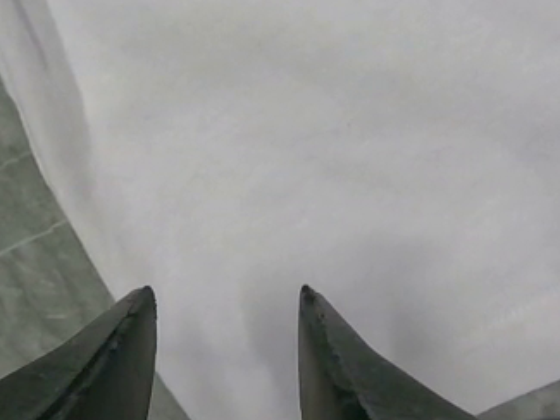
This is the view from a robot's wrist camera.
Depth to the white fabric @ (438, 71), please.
18.0 cm.
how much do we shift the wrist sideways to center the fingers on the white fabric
Right by 5.5 cm.
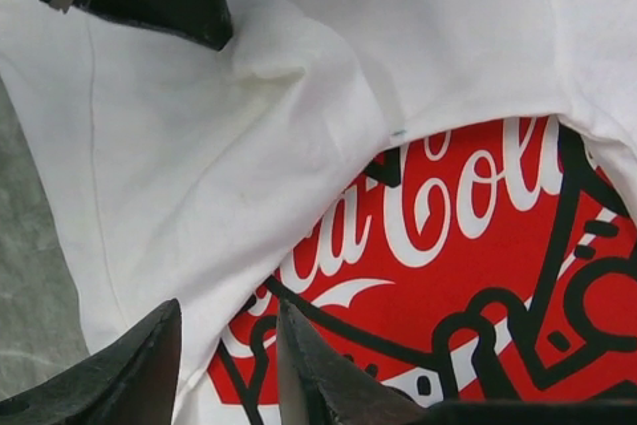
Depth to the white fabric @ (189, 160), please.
28.1 cm.
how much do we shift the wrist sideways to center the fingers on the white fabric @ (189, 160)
Left by 2.6 cm.
